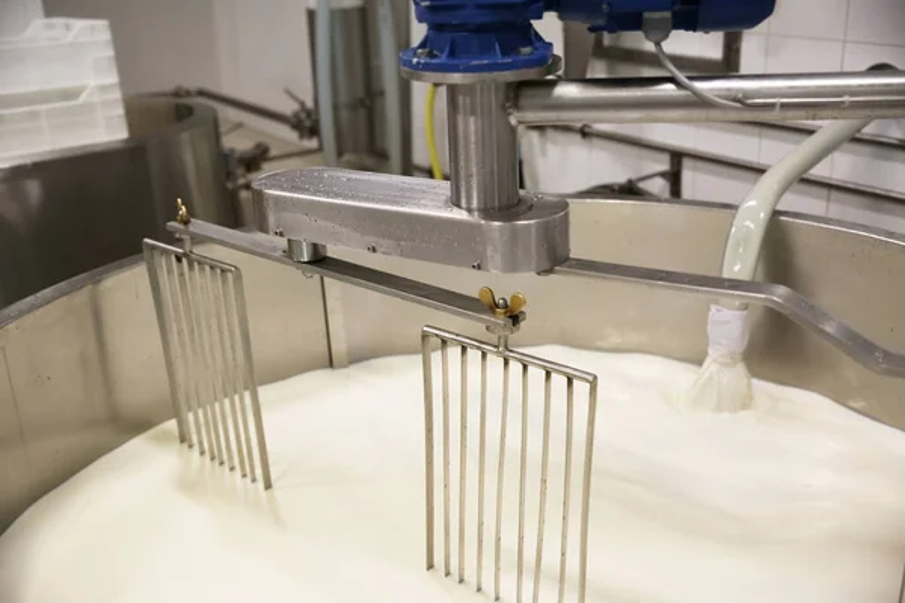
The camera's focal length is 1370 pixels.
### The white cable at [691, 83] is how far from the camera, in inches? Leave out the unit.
73

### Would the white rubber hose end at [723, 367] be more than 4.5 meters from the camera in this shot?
Nope

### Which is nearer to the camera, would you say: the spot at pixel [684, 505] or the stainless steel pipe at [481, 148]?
stainless steel pipe at [481, 148]

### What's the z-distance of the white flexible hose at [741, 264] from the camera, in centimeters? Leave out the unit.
264

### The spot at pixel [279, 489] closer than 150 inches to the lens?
Yep

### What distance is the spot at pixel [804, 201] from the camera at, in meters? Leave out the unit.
3.12

